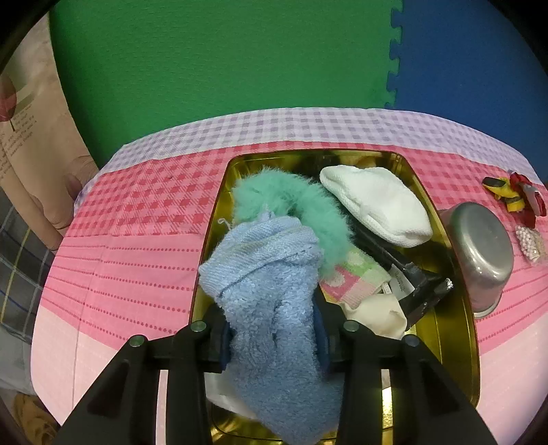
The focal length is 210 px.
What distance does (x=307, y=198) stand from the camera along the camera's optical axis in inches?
5.38

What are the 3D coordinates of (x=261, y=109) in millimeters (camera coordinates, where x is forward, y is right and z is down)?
(368, -22, -244)

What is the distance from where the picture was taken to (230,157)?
0.28m

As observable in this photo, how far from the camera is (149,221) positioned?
0.23 m

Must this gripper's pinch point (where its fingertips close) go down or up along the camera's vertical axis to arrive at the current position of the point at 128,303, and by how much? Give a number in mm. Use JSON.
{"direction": "down", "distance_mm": 35}

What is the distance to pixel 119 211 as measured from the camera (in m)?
0.24

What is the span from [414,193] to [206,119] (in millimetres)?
392

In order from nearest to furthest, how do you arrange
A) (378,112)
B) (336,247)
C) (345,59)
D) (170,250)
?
(336,247) → (170,250) → (345,59) → (378,112)

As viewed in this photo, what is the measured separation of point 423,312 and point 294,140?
266 mm

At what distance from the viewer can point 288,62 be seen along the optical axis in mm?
288

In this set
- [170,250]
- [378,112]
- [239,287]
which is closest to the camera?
[239,287]

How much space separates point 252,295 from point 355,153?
165mm

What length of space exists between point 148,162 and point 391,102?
0.49m

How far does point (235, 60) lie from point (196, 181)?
0.827 ft

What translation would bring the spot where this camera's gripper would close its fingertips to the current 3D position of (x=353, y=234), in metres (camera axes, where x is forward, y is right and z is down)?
(0.016, 0.060, -0.034)

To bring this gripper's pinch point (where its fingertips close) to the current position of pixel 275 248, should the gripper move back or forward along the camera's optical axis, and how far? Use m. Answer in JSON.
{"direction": "back", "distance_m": 0.037}

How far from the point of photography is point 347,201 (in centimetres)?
13.8

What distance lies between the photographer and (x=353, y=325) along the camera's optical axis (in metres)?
0.08

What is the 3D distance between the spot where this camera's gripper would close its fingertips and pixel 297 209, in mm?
52

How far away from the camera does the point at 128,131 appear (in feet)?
1.29

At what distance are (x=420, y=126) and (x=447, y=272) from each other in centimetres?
33.1

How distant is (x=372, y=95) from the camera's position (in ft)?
1.05

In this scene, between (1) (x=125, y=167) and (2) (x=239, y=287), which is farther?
(1) (x=125, y=167)

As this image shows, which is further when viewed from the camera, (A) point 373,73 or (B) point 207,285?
(A) point 373,73

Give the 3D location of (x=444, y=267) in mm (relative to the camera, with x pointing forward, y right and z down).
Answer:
(114, 124, 25)

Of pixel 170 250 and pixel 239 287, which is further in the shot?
pixel 170 250

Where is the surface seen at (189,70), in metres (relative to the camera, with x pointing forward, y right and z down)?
(0.295, -0.161, -0.315)
